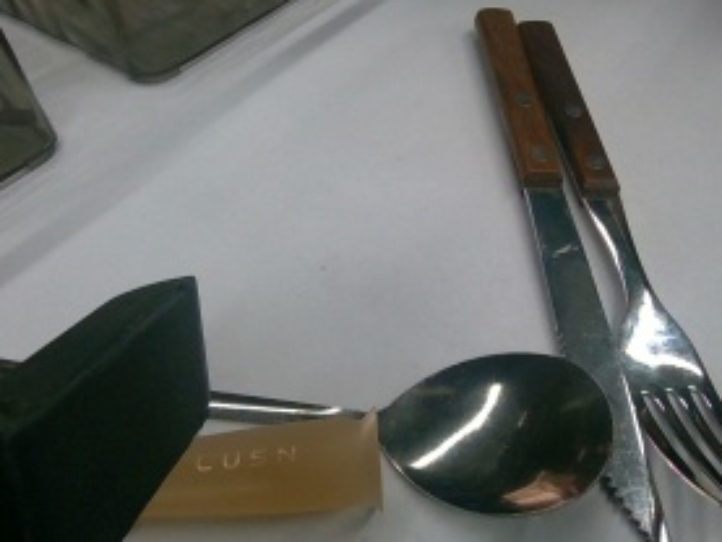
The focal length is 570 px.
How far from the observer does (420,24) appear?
0.796 ft

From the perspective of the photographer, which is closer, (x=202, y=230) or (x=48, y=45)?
(x=202, y=230)

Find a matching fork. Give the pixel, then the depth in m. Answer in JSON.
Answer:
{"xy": [658, 347], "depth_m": 0.141}

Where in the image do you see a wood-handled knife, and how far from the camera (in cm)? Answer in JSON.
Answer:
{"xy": [566, 259], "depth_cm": 15.6}

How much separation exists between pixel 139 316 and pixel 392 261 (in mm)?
95

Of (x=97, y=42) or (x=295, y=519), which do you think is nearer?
(x=295, y=519)

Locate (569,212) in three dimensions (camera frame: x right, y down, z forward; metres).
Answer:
(0.064, -0.018, 0.167)

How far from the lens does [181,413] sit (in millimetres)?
84

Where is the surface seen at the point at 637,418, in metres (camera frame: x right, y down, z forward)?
(0.066, 0.035, 0.129)

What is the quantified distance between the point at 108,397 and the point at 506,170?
149 mm

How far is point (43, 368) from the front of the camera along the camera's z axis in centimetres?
6.8

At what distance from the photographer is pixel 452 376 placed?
0.431 feet

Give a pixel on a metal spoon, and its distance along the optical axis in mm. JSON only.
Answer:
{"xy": [496, 428], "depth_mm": 120}

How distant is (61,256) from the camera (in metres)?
0.166

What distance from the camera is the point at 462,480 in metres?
0.118

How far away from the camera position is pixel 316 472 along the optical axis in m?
0.114

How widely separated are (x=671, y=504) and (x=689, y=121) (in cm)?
15.0

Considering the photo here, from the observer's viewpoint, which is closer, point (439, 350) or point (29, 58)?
point (439, 350)

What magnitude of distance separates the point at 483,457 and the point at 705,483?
0.163 feet

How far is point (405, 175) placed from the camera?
185 mm
